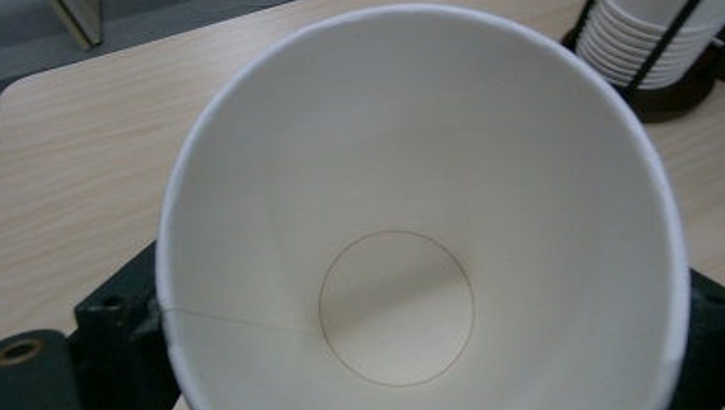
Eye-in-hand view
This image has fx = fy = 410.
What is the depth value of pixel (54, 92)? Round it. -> 32 centimeters.
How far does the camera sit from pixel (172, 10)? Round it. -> 145 centimeters.
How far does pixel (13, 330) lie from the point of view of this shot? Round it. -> 22 centimeters.
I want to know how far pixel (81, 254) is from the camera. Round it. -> 25 centimeters.
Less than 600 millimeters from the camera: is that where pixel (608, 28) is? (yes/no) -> Yes.
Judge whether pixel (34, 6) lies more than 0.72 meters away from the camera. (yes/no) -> Yes.
